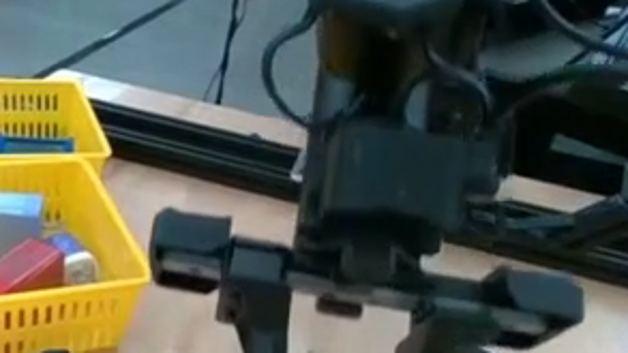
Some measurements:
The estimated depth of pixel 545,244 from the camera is 576 mm.
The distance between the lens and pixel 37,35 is 3497 mm.
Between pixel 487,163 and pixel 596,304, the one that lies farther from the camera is pixel 596,304.
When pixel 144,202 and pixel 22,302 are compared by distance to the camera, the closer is pixel 22,302.
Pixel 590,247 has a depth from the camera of 578 mm.
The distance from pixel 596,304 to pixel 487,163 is 336 mm.
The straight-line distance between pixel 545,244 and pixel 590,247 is 34 mm.
